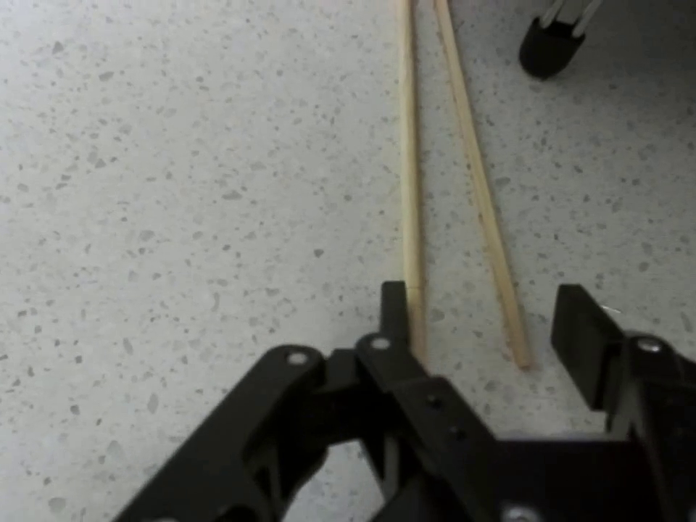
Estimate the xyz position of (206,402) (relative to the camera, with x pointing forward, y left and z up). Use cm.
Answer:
(16.3, 4.2, -4.2)

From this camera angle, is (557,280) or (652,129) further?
(652,129)

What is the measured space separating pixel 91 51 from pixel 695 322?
0.236 metres

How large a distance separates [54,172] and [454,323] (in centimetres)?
14.2

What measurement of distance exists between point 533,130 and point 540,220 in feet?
0.123

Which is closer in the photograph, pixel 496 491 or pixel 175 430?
pixel 496 491

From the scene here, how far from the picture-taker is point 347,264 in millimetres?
179

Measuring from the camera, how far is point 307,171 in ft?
0.621

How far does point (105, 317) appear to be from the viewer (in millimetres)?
170

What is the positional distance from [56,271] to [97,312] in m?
0.019

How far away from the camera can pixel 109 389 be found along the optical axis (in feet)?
0.535

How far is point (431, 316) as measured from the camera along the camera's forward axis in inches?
6.86

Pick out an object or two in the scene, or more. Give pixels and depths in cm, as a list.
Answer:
- counter [208,182]: 18.6 cm

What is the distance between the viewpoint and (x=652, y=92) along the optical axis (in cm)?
20.8

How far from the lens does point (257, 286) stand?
17.5cm

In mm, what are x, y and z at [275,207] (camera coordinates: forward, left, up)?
(184, 25, 18)

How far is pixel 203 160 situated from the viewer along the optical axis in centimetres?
18.9

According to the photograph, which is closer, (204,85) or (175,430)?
(175,430)
